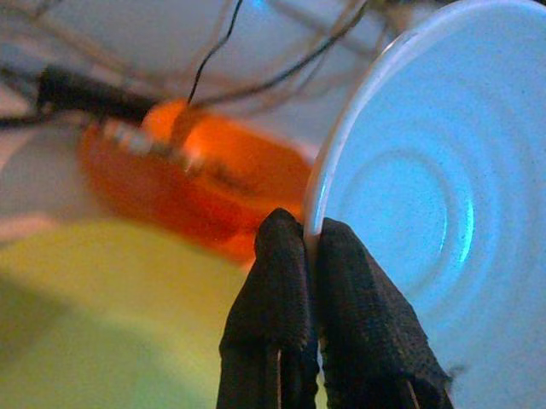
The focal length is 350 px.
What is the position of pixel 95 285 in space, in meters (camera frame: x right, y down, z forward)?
(-0.103, 0.045, 0.198)

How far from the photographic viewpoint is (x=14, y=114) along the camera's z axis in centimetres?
31.3

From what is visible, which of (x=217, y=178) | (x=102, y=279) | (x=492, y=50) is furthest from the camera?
(x=217, y=178)

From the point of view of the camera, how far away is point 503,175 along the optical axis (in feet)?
0.484

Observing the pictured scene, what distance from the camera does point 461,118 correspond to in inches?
5.32

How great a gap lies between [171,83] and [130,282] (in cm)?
31.7

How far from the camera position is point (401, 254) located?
0.140m

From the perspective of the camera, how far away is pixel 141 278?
21.6 centimetres

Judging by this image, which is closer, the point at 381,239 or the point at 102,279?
the point at 381,239

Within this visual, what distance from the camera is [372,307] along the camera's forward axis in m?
0.063

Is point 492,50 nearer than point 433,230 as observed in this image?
Yes

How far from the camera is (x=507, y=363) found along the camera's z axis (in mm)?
144

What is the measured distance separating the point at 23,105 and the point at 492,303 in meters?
0.411

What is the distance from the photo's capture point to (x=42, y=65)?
399mm

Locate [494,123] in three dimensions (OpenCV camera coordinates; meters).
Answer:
(0.088, -0.034, 0.140)

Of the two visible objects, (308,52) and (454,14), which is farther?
(308,52)

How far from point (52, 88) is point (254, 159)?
0.740 ft

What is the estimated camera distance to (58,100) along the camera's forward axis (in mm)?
360

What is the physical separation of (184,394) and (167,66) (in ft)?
1.289

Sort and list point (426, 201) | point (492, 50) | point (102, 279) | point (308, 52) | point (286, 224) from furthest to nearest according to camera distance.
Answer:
1. point (308, 52)
2. point (102, 279)
3. point (426, 201)
4. point (492, 50)
5. point (286, 224)

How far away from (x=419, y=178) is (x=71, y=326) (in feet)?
0.588

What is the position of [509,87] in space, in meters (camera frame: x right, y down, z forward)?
(0.088, -0.045, 0.130)

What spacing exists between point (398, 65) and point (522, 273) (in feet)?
0.366
